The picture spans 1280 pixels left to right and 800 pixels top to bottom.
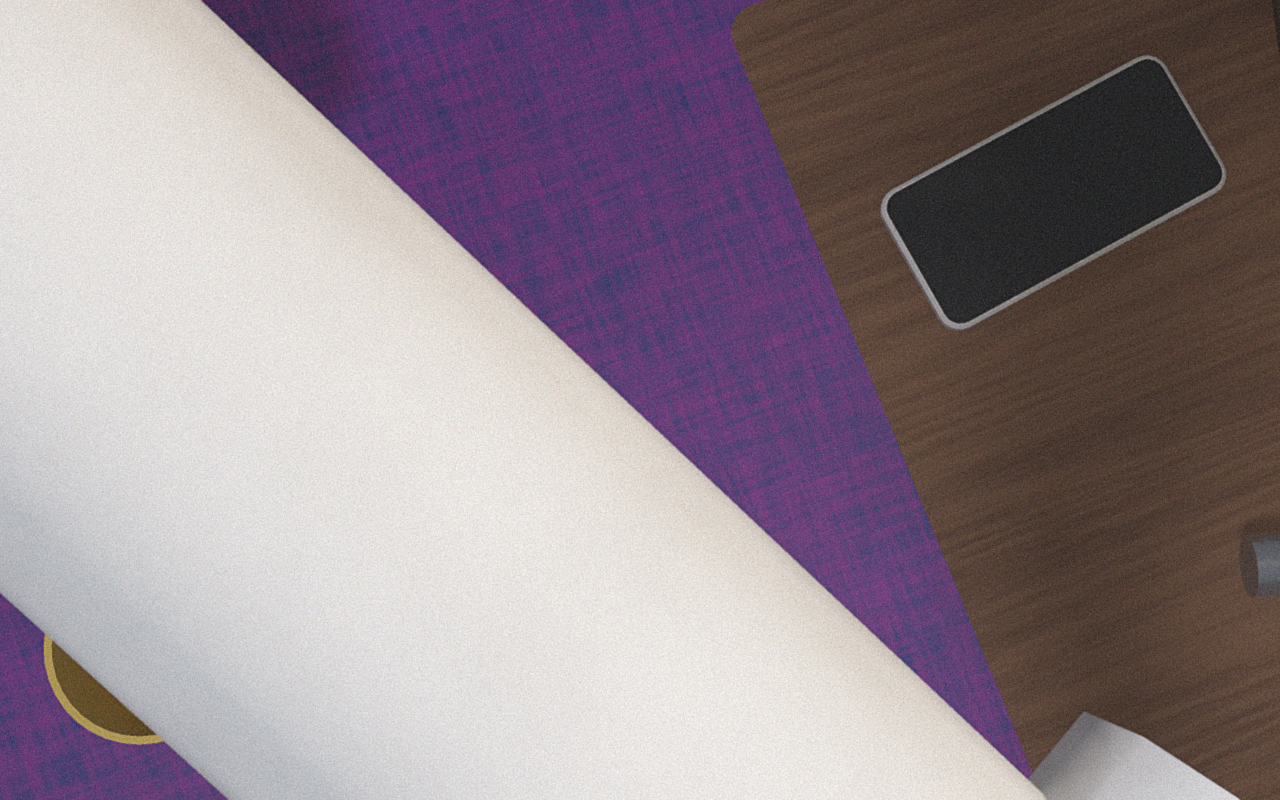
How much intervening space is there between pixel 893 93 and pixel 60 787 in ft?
1.525

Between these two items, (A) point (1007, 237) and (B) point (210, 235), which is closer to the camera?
(B) point (210, 235)

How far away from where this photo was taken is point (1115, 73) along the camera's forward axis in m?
0.981

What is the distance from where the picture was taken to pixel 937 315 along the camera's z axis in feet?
3.188

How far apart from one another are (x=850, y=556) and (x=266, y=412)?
0.699 meters

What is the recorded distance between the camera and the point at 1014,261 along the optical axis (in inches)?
38.20

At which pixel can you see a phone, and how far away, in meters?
(1052, 192), 0.974 meters

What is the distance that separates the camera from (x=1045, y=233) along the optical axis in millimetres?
972

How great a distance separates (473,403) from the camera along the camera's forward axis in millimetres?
291

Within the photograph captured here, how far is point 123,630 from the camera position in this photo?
0.291m

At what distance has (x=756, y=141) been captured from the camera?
98.4cm

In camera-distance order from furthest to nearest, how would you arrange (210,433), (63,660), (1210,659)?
(1210,659) → (63,660) → (210,433)

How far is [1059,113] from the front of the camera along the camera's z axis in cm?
97.8

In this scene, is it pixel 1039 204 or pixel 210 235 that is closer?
pixel 210 235

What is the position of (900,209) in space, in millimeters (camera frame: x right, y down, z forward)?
(112, -82, 973)

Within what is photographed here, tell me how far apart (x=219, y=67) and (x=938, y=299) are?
0.694m

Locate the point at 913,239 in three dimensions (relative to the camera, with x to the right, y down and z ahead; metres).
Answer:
(0.118, -0.069, 0.971)
